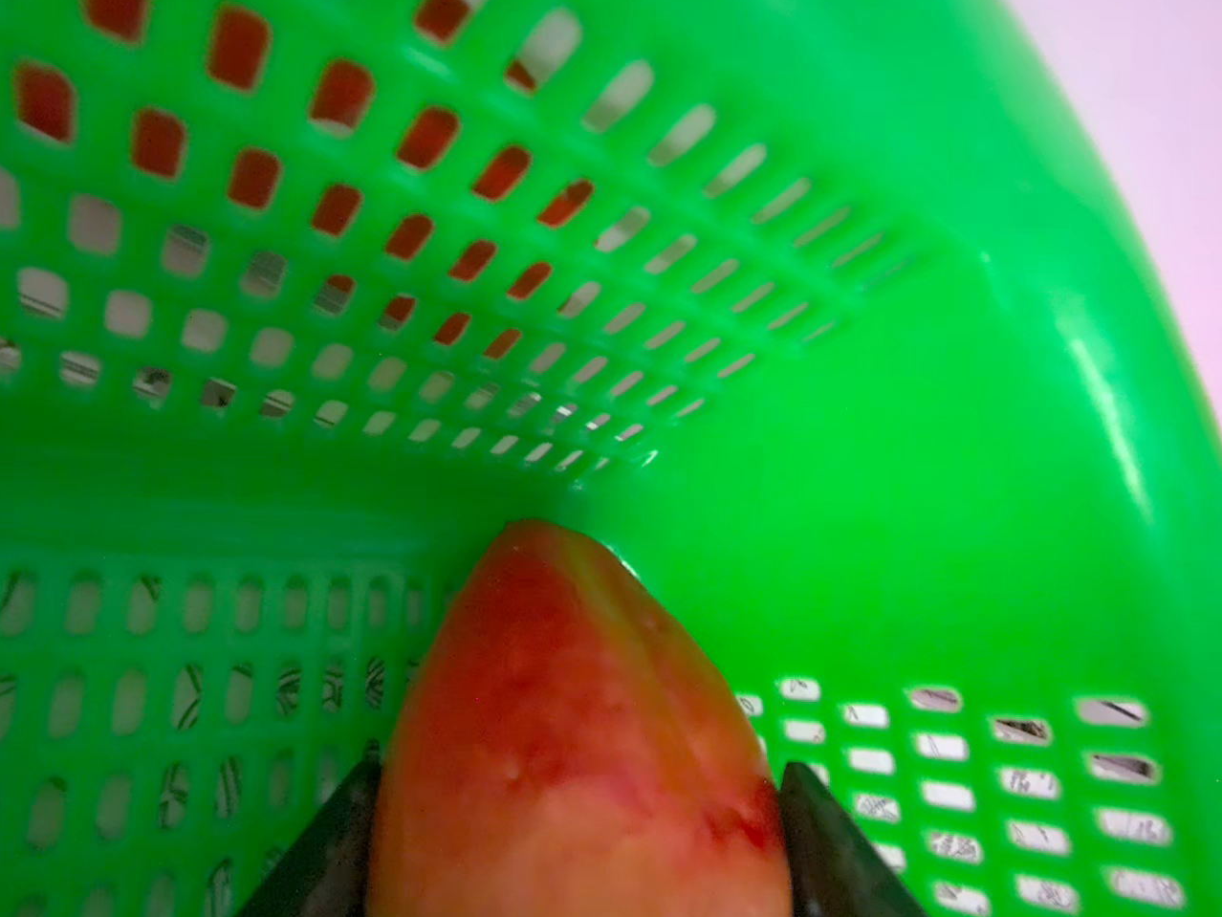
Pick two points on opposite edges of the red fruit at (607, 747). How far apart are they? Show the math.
Actual size: about 4.9 cm
Opposite edges: (390, 747), (758, 747)
Size in the image = 758 - 390 = 368 px
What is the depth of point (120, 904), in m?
0.080
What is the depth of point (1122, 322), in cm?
7.6
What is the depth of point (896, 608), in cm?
10.5
